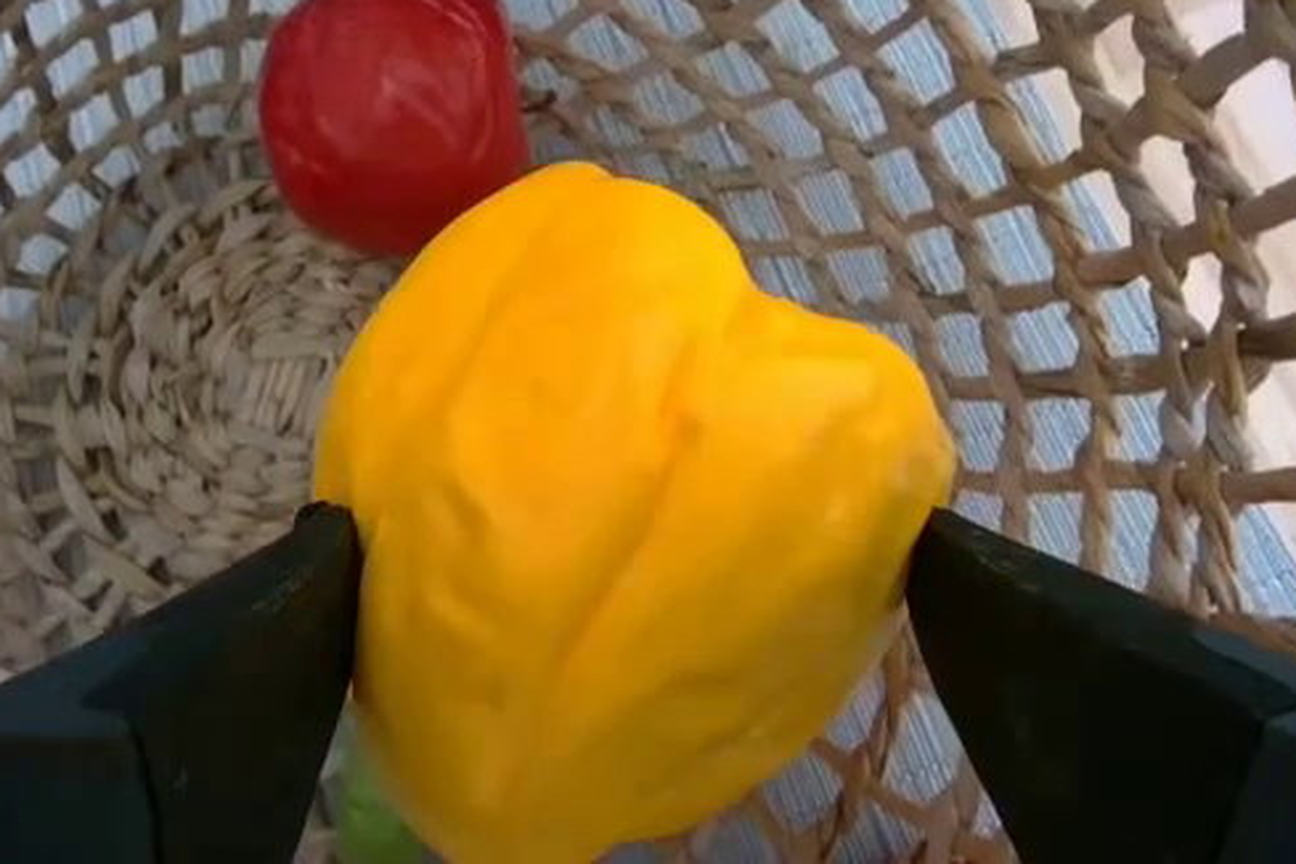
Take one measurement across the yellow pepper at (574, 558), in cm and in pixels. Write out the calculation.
Real size ≈ 7.3 cm
Edges: (401, 807), (760, 292)
Apparent size = √((760 − 401)² + (807 − 292)²) = 628 px
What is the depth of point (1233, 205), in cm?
14.7
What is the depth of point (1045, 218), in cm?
19.7
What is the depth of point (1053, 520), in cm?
20.4
